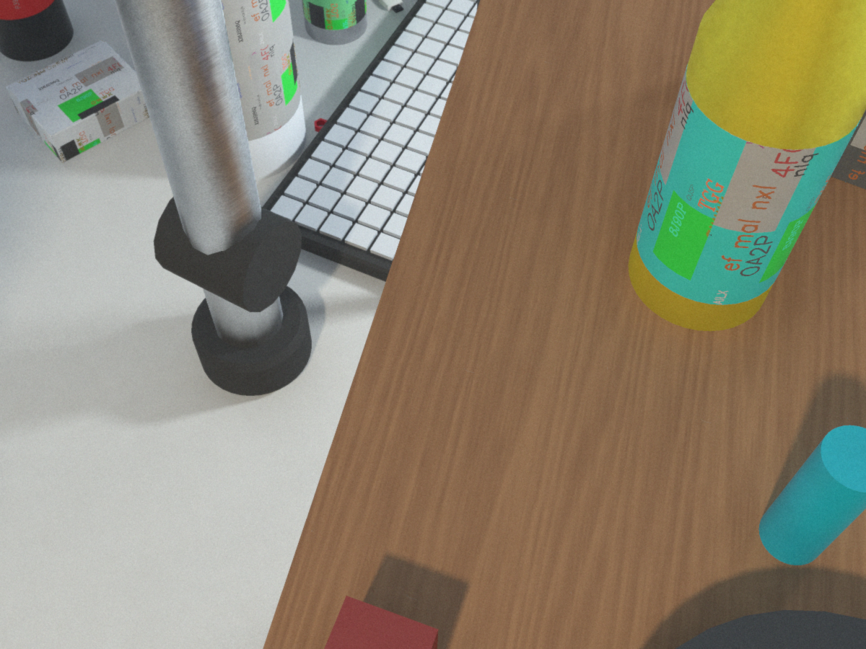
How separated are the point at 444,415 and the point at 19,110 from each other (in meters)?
0.546

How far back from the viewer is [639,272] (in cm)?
30.7

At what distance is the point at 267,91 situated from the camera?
0.618 metres

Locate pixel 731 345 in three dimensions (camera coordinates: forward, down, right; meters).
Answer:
(0.303, 0.007, 0.096)

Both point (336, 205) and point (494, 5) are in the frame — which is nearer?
point (494, 5)

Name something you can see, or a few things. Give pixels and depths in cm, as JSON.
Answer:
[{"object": "cylinder", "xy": [818, 499], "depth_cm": 23.2}]

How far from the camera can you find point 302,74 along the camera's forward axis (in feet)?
2.424

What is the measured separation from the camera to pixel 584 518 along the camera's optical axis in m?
0.269

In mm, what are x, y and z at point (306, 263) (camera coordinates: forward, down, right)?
(636, -41, -85)

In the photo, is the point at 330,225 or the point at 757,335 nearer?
the point at 757,335

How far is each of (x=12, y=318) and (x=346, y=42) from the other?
0.335 metres

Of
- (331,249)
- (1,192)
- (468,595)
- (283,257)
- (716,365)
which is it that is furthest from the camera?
(1,192)

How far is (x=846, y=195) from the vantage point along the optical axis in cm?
33.9

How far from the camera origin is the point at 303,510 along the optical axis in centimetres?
53.8

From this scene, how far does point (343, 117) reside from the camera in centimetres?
68.9

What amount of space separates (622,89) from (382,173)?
0.311 m

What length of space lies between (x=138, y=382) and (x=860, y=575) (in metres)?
0.441

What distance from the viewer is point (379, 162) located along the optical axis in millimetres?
665
